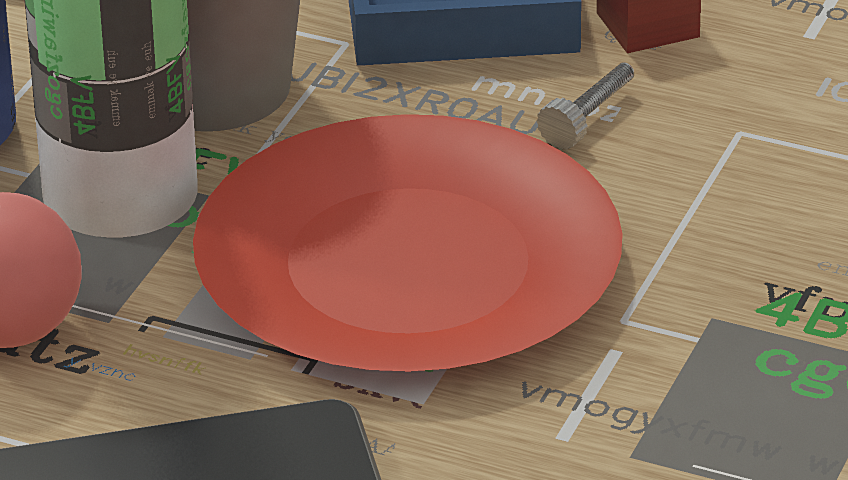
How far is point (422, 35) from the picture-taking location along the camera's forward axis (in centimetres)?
153.4

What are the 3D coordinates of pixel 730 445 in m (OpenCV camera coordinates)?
(0.108, 0.073, 1.345)

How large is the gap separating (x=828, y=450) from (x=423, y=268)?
0.18m

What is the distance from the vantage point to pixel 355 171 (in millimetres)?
1466

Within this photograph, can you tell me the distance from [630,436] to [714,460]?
0.03 metres

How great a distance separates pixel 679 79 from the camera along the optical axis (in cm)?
152.9

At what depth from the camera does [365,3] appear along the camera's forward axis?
1531 mm

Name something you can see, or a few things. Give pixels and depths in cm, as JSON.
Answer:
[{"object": "bolt", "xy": [571, 115], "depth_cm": 148.1}]

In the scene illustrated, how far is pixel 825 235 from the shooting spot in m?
1.44

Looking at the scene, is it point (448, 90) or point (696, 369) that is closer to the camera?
point (696, 369)

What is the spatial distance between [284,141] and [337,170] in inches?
0.98

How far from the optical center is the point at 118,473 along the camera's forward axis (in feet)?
4.34

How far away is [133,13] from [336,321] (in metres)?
0.14

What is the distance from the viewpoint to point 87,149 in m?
1.43

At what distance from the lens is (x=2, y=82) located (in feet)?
4.84

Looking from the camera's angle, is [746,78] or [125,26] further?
[746,78]

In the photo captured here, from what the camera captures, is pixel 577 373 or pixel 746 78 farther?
pixel 746 78

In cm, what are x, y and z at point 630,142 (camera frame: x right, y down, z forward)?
(8.1, -3.8, 149.4)
